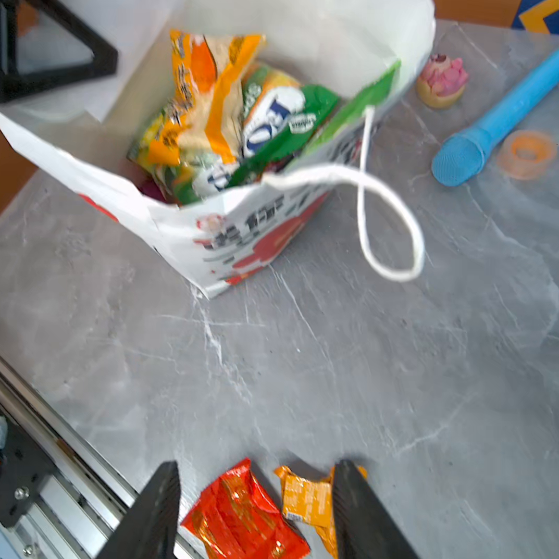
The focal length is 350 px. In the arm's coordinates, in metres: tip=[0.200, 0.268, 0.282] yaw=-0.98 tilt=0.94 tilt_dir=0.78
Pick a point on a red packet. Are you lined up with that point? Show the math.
Red packet: pixel (255, 547)
Going straight down, the gripper lands at: (324, 462)
Error right in the image ≈ -0.062 m
Error up in the image ≈ -0.061 m
Image right, in the arm's axes = (cos(yaw), sin(yaw)) = (cos(-0.98), sin(-0.98)) = (0.557, -0.830)
Image up, in the arm's axes = (-sin(yaw), cos(yaw)) = (0.830, 0.557)
Move = error right × image right + error up × image up = -0.062 × (0.557, -0.830) + (-0.061) × (0.830, 0.557) = (-0.085, 0.017) m
Target = tip + move = (0.200, 0.268) + (-0.085, 0.017) = (0.115, 0.285) m
Distance to move = √((-0.085)² + 0.017²) = 0.087 m
Lined up (within 0.02 m)? 0.087 ≥ 0.02, so no
